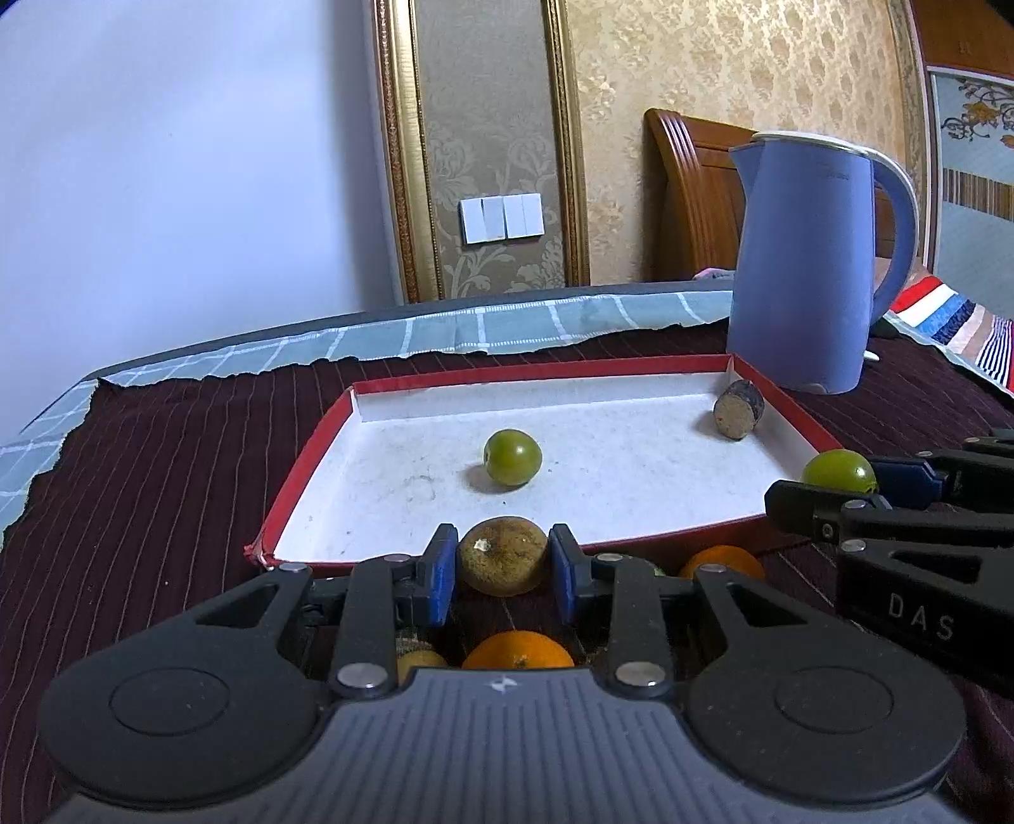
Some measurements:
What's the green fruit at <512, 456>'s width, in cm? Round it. 3
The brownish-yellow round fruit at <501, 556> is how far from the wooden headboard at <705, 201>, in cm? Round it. 113
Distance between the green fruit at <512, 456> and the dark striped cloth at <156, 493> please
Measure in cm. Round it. 29
